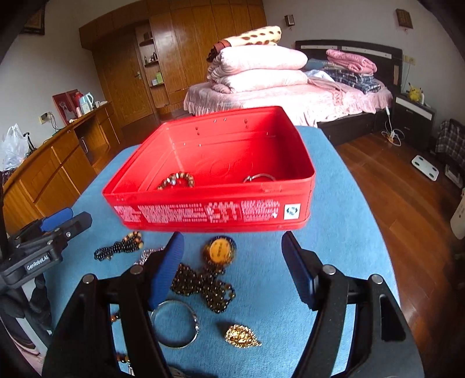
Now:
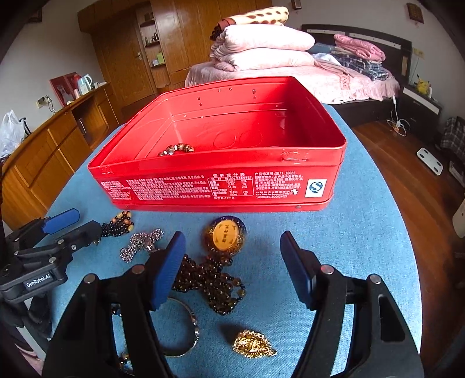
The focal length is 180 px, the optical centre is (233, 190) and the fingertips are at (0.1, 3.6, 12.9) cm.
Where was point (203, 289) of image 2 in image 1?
[202, 293]
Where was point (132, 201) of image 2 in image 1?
[141, 223]
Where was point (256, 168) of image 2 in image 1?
[242, 198]
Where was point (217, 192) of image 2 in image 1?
[212, 217]
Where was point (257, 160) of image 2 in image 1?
[242, 192]
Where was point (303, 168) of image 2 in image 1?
[279, 197]
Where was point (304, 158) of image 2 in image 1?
[279, 190]
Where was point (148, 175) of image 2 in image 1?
[156, 203]
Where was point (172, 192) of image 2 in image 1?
[176, 216]
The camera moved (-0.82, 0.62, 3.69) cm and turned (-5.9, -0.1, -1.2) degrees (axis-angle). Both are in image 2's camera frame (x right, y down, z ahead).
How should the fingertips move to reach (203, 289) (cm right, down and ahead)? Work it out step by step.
In image 1: (202, 293)
Lens distortion: too large to triangulate
Depth ≈ 11.2 cm
Right of the camera ≈ -2.1 cm
Down from the camera ≈ 6.9 cm
From the fingertips = (right, down, depth) − fingertips = (-2.1, 6.9, 11.2) − (0.1, 3.6, 12.9) = (-2.2, 3.3, -1.7) cm
Between the fingers? no
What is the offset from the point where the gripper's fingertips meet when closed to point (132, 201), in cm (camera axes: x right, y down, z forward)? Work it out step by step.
In image 1: (141, 223)
Lens distortion: too large to triangulate
Depth ≈ 17.2 cm
Right of the camera ≈ -10.9 cm
Down from the camera ≈ 1.1 cm
From the fingertips = (right, down, depth) − fingertips = (-10.9, 1.1, 17.2) − (0.1, 3.6, 12.9) = (-11.0, -2.5, 4.3) cm
Between the fingers? no
